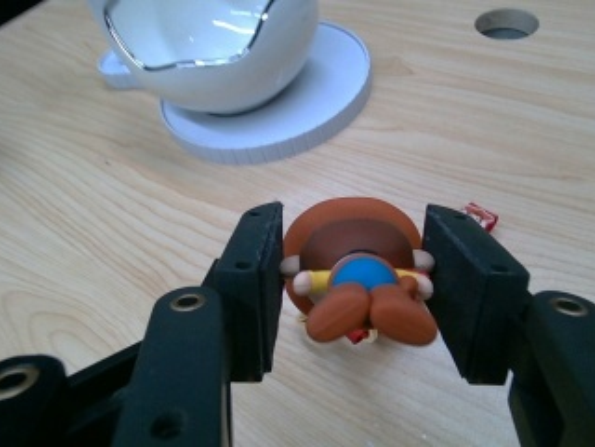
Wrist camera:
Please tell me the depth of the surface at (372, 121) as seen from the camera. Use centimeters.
29 cm
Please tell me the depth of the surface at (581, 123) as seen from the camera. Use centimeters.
25 cm
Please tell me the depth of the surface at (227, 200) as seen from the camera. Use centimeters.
27 cm
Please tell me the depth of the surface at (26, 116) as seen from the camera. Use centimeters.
38 cm
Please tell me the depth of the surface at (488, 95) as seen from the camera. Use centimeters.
28 cm
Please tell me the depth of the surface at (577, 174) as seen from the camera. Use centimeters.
23 cm
